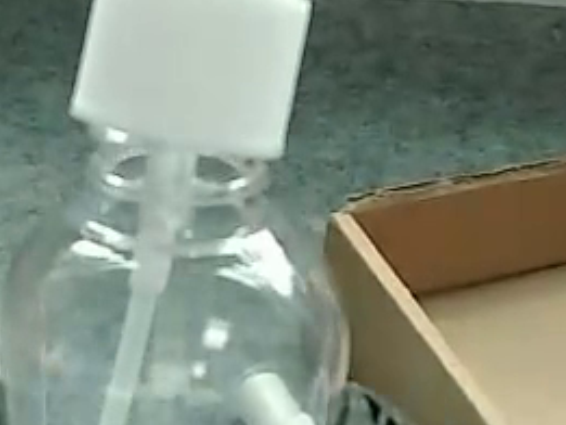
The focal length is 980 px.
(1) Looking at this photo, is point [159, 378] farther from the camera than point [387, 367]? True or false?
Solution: false
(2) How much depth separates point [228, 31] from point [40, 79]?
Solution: 27.7 cm
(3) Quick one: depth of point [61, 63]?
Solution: 38.0 cm
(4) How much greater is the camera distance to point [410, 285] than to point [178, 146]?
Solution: 19.9 cm
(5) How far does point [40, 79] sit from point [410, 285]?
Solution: 16.8 cm
